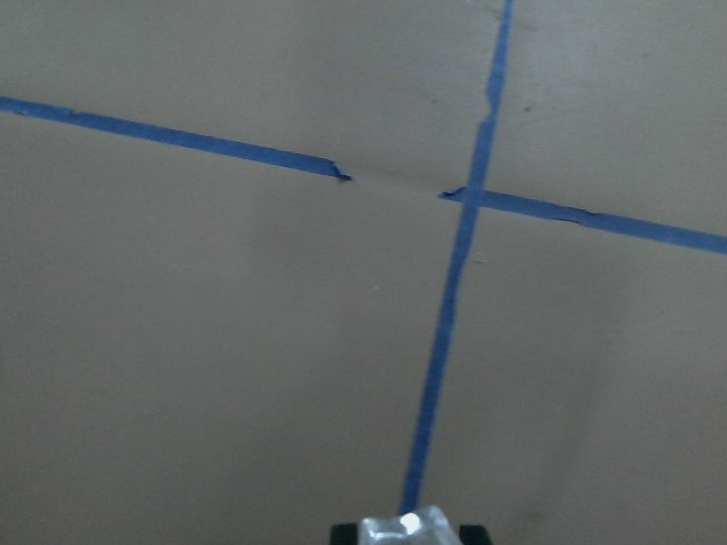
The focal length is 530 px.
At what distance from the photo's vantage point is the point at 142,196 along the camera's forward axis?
33.4 cm

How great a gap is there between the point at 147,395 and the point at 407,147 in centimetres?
21.9

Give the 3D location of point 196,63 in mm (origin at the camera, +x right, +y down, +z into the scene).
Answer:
(-106, -133, 336)

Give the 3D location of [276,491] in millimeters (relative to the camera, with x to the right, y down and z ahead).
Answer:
(-51, 129, 312)

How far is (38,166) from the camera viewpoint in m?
0.342

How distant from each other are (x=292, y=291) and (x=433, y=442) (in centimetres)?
12.1

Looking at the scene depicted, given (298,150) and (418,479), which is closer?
(418,479)

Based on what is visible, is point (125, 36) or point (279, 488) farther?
point (125, 36)

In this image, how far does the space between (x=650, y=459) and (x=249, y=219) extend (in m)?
0.269

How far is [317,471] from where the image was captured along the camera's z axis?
0.310 meters

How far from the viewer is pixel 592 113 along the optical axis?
1.012 ft

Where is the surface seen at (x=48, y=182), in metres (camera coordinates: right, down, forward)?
(-0.203, -0.058, 0.341)

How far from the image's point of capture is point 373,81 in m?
0.323

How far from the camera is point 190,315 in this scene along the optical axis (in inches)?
12.80

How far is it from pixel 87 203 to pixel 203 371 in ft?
0.431

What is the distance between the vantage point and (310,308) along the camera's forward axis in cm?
31.8

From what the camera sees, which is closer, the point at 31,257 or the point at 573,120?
the point at 573,120

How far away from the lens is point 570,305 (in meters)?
0.302

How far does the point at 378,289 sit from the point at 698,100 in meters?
0.214

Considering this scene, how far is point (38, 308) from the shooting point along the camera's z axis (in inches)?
13.21

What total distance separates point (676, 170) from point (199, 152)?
0.283m
